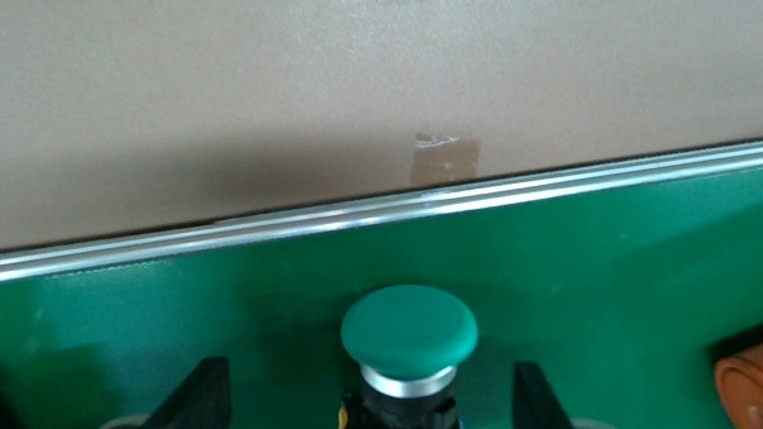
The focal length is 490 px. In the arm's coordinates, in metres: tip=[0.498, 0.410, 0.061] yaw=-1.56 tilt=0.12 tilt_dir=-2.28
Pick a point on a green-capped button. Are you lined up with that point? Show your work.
Green-capped button: pixel (409, 332)
Where the gripper would land: (375, 374)
Error right in the image ≈ 0.009 m
Error up in the image ≈ 0.023 m
Image right, in the arm's axes = (cos(yaw), sin(yaw)) = (cos(-1.56), sin(-1.56)) = (0.011, -1.000)
Image up, in the arm's axes = (-sin(yaw), cos(yaw)) = (1.000, 0.011)
Move = error right * image right + error up * image up = 0.009 * (0.011, -1.000) + 0.023 * (1.000, 0.011) = (0.023, -0.009) m
New position = tip + move = (0.498, 0.410) + (0.023, -0.009) = (0.521, 0.401) m
Length of the move = sqrt(0.023^2 + (-0.009)^2) = 0.025 m
Lined up (within 0.02 m)? 0.025 >= 0.02, so no
